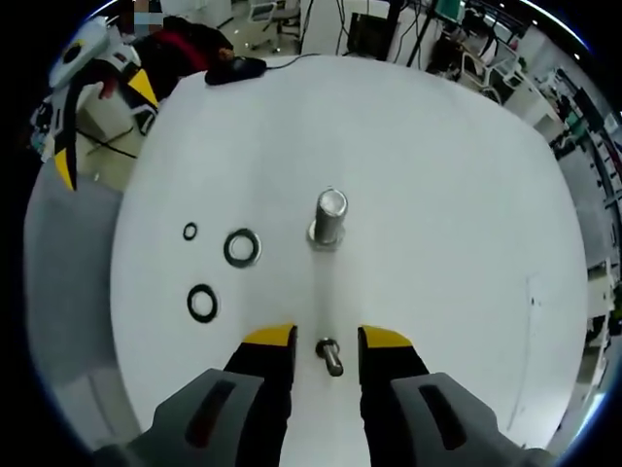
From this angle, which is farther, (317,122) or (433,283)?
(317,122)

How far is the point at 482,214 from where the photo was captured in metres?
0.198

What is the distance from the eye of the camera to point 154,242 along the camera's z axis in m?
0.170

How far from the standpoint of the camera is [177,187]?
0.188 m

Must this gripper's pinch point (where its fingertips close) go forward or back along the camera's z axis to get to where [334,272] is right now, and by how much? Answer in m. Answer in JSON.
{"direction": "forward", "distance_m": 0.047}

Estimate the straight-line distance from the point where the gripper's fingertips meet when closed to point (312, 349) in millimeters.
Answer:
43

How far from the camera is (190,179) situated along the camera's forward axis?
0.191 meters

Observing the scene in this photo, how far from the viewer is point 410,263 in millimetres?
177

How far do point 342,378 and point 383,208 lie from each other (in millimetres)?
161

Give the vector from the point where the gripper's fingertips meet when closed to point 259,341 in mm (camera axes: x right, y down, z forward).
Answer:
(-30, -14, -43)

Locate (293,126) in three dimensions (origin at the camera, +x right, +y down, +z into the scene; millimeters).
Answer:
(-29, -128, 215)

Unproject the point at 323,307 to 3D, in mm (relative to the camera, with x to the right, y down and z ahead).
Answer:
(4, 58, 164)

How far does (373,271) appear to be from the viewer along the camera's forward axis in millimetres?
174

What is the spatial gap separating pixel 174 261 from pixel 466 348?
31.4 centimetres

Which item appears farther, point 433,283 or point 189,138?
point 189,138

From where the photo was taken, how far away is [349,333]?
0.158 meters

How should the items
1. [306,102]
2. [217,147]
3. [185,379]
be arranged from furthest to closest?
[306,102], [217,147], [185,379]

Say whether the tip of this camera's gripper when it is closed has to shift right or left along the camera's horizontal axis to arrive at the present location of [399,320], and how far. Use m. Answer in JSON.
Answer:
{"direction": "right", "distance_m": 0.068}

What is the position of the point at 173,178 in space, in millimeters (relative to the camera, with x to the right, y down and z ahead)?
(-169, -69, 191)

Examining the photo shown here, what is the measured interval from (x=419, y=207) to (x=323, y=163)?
10.9 cm

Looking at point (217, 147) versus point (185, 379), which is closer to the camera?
point (185, 379)

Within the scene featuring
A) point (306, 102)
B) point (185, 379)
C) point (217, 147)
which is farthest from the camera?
point (306, 102)

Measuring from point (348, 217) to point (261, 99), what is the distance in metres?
0.204

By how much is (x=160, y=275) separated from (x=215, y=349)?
92mm

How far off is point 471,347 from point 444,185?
190 mm

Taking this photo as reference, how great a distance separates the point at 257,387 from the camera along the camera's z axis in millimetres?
49

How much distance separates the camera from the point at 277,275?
16.9 cm
